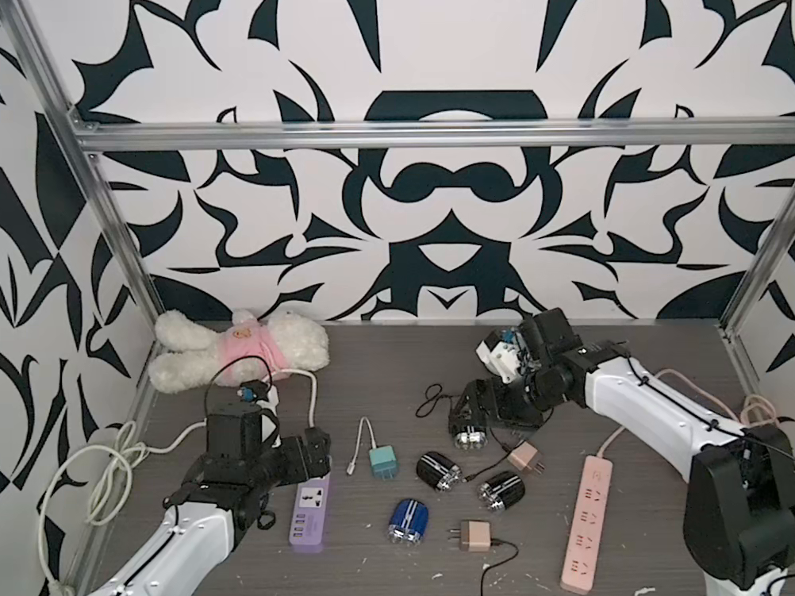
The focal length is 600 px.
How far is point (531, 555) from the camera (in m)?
0.92
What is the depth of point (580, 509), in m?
0.94
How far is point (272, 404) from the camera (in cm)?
81.7
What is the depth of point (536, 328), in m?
0.79
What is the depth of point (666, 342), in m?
1.22
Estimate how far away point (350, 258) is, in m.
1.15
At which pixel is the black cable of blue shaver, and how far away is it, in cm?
(496, 540), 91.7 cm
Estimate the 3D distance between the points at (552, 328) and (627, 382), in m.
0.15
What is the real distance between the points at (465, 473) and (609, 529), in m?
0.24
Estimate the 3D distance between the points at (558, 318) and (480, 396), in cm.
15.2
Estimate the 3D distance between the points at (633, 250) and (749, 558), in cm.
73.5
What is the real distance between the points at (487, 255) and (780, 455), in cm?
71.3
